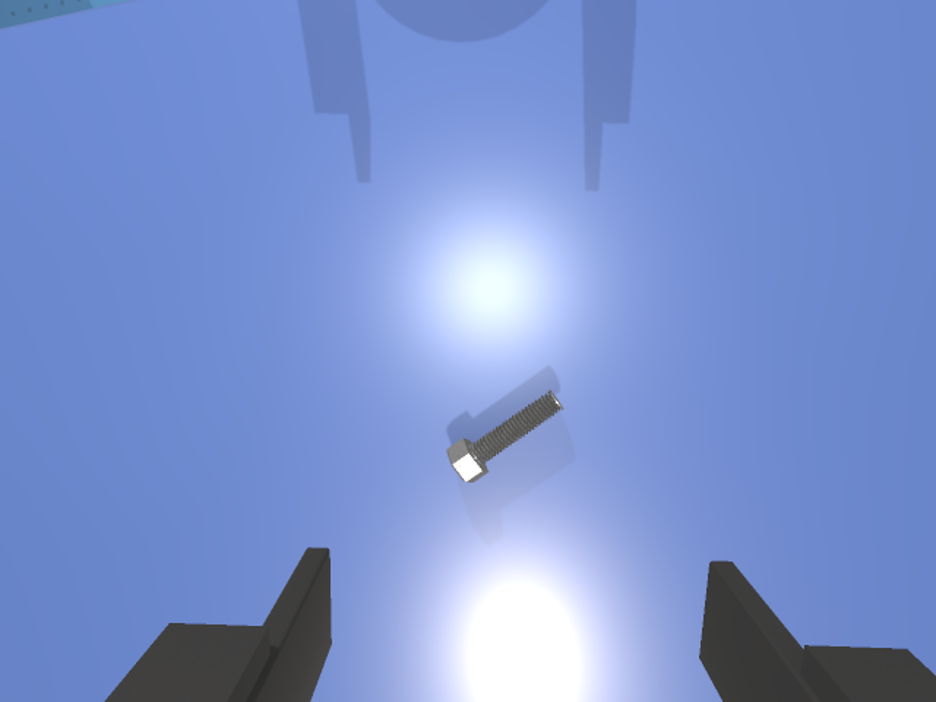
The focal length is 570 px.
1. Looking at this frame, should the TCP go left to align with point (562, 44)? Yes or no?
no
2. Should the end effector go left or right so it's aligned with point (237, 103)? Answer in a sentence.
In the photo, point (237, 103) is found to the left of the gripper.
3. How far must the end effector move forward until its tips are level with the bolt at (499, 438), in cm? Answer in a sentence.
The forward offset of the bolt at (499, 438) from the gripper's fingertips along the approach axis is 11.0 centimeters.
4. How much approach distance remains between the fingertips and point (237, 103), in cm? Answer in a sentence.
Depth-wise, along the approach, point (237, 103) lies in front of the fingers by 12.3 centimeters.
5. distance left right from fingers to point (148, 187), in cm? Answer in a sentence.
Measured left/right from the fingertips, point (148, 187) sits 13.9 centimeters to the left.
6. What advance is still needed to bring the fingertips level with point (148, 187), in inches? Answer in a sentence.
The approach depth from the fingertips to point (148, 187) is about 4.9 inches.
